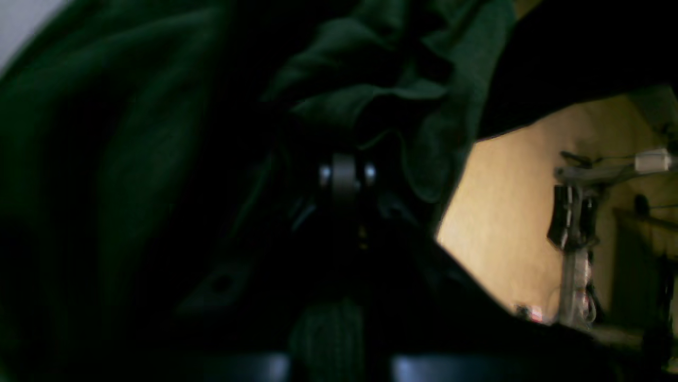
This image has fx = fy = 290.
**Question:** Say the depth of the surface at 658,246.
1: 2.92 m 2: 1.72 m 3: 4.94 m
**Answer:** 2

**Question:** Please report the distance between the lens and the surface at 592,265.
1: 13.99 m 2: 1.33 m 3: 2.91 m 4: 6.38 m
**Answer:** 2

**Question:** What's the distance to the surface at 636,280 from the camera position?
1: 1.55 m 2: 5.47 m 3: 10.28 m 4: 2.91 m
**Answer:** 1

